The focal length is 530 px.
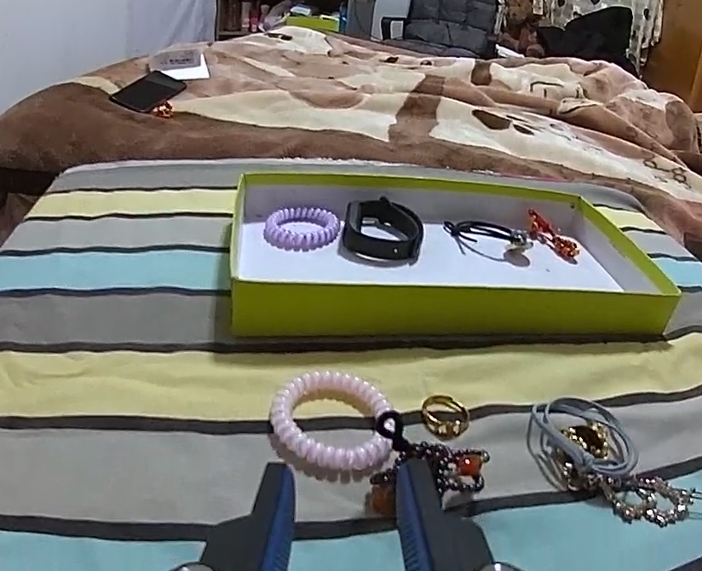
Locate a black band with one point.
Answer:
(383,231)

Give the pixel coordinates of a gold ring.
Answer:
[445, 413]

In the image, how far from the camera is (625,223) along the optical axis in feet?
1.517

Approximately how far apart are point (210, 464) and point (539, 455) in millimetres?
140

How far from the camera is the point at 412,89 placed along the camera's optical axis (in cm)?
104.2

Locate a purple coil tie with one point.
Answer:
(301, 227)

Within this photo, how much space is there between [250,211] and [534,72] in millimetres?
1331

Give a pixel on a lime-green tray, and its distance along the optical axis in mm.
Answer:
(452,308), 266 mm

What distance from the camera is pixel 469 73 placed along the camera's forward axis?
1310mm

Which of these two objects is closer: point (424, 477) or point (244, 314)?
point (424, 477)

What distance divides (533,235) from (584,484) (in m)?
0.243

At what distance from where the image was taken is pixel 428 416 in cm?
22.1

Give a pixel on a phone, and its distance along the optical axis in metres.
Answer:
[147, 91], 0.843 metres

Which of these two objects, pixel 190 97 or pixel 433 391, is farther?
pixel 190 97

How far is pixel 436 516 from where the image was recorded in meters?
0.090

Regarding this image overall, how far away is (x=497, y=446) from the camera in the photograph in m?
0.214

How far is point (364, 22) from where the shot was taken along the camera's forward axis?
2400mm

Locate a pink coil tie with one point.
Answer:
(329, 434)

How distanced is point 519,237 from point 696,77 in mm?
1910

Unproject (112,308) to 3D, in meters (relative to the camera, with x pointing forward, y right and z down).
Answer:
(0.268, -0.131, 0.010)

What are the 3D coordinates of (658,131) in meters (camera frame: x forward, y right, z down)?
(1.153, 0.793, -0.419)

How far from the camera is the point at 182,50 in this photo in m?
0.979

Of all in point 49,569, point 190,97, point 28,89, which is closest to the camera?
point 49,569
